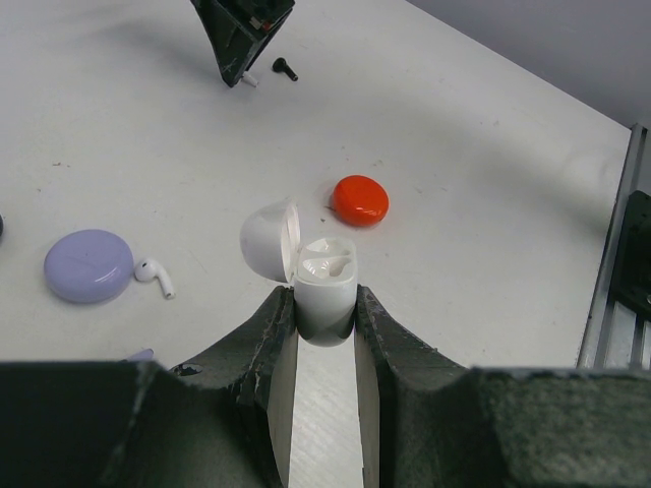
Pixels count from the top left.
the white charging case seen at (329, 285) further than 0.2 m from cam
A: Yes
B: No
B
How much more distant than the purple round case seen at (89, 266) is the spot at pixel (155, 189)?
A: 0.046 m
B: 0.069 m
B
Could you estimate how far the spot at pixel (117, 437) is from the camera?
0.031 m
The spot at pixel (227, 80) or the white earbud seen at (154, 273): which one is farther away from the camera?
A: the spot at pixel (227, 80)
B: the white earbud seen at (154, 273)
A
Which sits further from the lens, the spot at pixel (175, 232) or the spot at pixel (372, 233)?
A: the spot at pixel (372, 233)
B: the spot at pixel (175, 232)
A
Give the 3D distance separating the purple round case seen at (89, 266) and the white earbud seen at (154, 273).
A: 0.083 m
B: 0.038 m
B
depth of the spot at pixel (447, 158)
A: 0.197 m
B: 0.953 m
C: 0.090 m
D: 0.433 m
D
Not the pixel distance, the real one: how far is the white charging case seen at (329, 285) from the spot at pixel (596, 280)?
A: 1.112 m
B: 1.925 m
C: 0.370 m
D: 0.642 m
C
